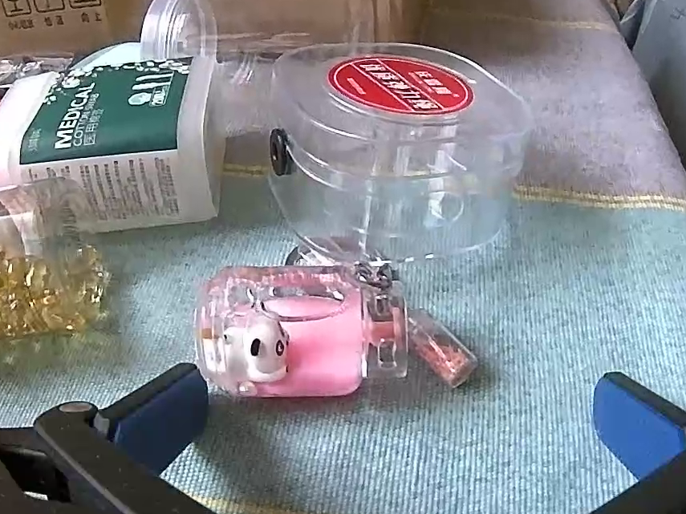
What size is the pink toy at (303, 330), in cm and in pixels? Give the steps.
Real span ~ 5.2 cm
Opposite edges: (197, 333), (406, 329)
Span in pixels = sqrt((406 - 197)**2 + (333 - 329)**2) = 209 px
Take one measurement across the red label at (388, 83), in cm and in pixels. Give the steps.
Real span ~ 4.5 cm
Opposite edges: (328, 73), (473, 97)
Span in pixels = sqrt((473 - 328)**2 + (97 - 73)**2) = 147 px
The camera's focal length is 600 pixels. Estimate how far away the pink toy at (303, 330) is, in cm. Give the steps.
Depth = focal length * real span / span in pixels = 600 * 5.2 / 209 = 14.9 cm
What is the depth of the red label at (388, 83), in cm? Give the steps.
Depth = focal length * real span / span in pixels = 600 * 4.5 / 147 = 18.4 cm
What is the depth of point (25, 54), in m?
0.277
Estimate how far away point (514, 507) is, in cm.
13.1
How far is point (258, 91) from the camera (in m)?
0.258
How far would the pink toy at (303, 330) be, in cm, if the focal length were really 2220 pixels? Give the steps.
Depth = focal length * real span / span in pixels = 2220 * 5.2 / 209 = 55.2 cm
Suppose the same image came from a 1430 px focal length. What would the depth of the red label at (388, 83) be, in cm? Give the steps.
Depth = focal length * real span / span in pixels = 1430 * 4.5 / 147 = 43.8 cm
